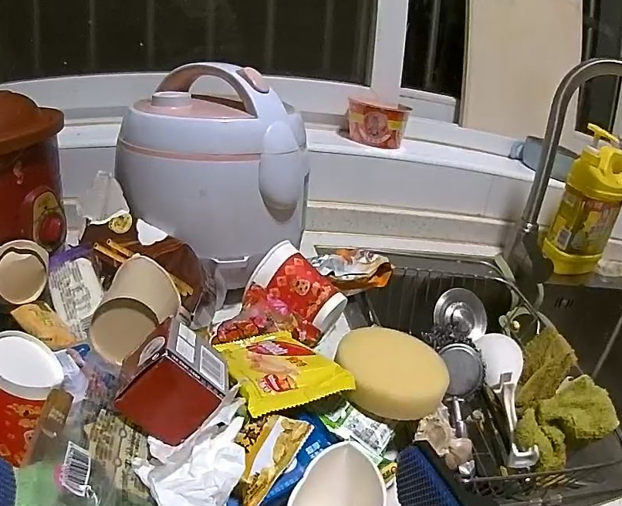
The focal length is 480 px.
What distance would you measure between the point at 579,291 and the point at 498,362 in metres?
0.293

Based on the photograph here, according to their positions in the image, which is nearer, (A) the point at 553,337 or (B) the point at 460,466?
(B) the point at 460,466

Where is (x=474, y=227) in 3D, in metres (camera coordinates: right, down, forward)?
(0.267, -0.047, 0.743)

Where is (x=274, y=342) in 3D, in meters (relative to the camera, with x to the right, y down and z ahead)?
(-0.028, 0.071, 0.370)

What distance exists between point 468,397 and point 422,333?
0.364 feet

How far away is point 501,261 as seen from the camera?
0.695 m

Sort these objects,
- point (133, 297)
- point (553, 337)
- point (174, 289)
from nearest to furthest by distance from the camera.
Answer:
point (133, 297) → point (174, 289) → point (553, 337)

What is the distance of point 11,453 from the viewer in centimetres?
23.1

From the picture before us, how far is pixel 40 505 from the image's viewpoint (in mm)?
210

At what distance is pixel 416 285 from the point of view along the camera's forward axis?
62.6 centimetres

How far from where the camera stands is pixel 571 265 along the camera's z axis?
2.313 feet

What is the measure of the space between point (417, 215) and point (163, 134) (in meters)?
0.425

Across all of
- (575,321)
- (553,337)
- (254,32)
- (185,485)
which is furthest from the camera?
(254,32)

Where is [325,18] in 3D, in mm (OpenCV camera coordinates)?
(48, -452, 840)

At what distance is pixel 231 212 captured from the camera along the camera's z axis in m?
0.426

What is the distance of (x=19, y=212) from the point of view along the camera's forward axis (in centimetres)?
40.7

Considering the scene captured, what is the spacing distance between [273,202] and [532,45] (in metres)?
0.678

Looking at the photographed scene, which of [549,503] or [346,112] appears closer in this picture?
[549,503]

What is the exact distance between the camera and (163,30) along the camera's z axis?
0.785m

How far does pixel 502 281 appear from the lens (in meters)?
0.653

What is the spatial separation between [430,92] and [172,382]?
29.76 inches

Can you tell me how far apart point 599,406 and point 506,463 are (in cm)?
12.1

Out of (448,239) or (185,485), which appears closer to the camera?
(185,485)
